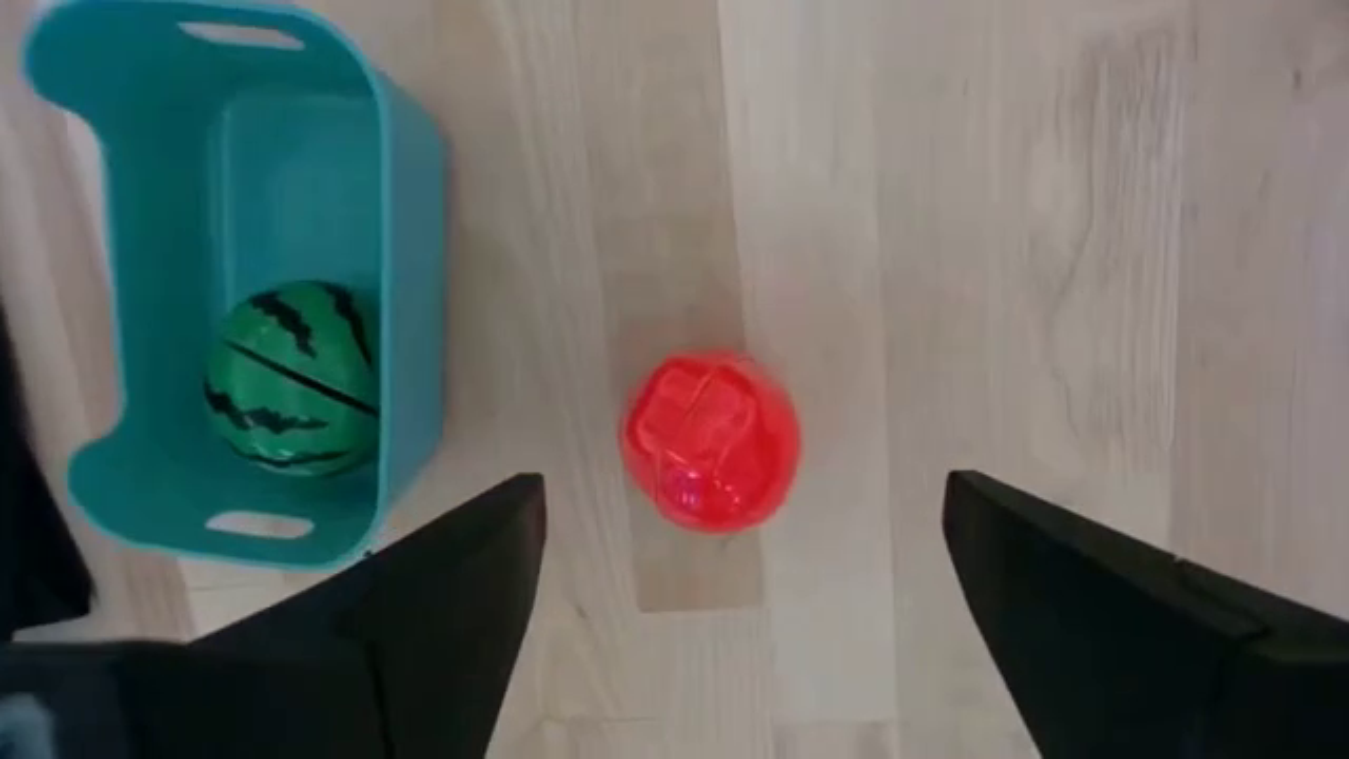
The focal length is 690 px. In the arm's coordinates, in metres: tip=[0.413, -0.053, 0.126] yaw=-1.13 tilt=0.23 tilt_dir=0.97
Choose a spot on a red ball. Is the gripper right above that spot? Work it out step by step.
Red ball: pixel (709, 435)
Spot straight below the gripper: (750, 402)
Gap right in the image ≈ -0.011 m
Gap up in the image ≈ -0.009 m
Image right, in the arm's axes = (cos(yaw), sin(yaw)) = (cos(-1.13), sin(-1.13)) = (0.427, -0.904)
Image up, in the arm's axes = (-sin(yaw), cos(yaw)) = (0.904, 0.427)
Move = gap right · image right + gap up · image up = -0.011 · (0.427, -0.904) + (-0.009) · (0.904, 0.427) = (-0.013, 0.006) m
New position = tip + move = (0.413, -0.053) + (-0.013, 0.006) = (0.400, -0.047) m
Distance to move = √((-0.013)² + 0.006²) = 0.014 m
Lined up (within 0.02 m)? 0.014 < 0.02, so yes
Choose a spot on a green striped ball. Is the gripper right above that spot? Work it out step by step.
Green striped ball: pixel (291, 370)
Spot straight below the gripper: (750, 402)
Gap right in the image ≈ -0.128 m
Gap up in the image ≈ 0.007 m
Image right, in the arm's axes = (cos(yaw), sin(yaw)) = (cos(-1.13), sin(-1.13)) = (0.427, -0.904)
Image up, in the arm's axes = (-sin(yaw), cos(yaw)) = (0.904, 0.427)
Move = gap right · image right + gap up · image up = -0.128 · (0.427, -0.904) + 0.007 · (0.904, 0.427) = (-0.048, 0.119) m
New position = tip + move = (0.413, -0.053) + (-0.048, 0.119) = (0.365, 0.066) m
Distance to move = √((-0.048)² + 0.119²) = 0.128 m
Lined up (within 0.02 m)? 0.128 ≥ 0.02, so no
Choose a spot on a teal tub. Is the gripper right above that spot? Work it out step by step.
Teal tub: pixel (275, 154)
Spot straight below the gripper: (750, 402)
Gap right in the image ≈ -0.164 m
Gap up in the image ≈ 0.074 m
Image right, in the arm's axes = (cos(yaw), sin(yaw)) = (cos(-1.13), sin(-1.13)) = (0.427, -0.904)
Image up, in the arm's axes = (-sin(yaw), cos(yaw)) = (0.904, 0.427)
Move = gap right · image right + gap up · image up = -0.164 · (0.427, -0.904) + 0.074 · (0.904, 0.427) = (-0.003, 0.180) m
New position = tip + move = (0.413, -0.053) + (-0.003, 0.180) = (0.410, 0.127) m
Distance to move = √((-0.003)² + 0.180²) = 0.180 m
Lined up (within 0.02 m)? 0.180 ≥ 0.02, so no
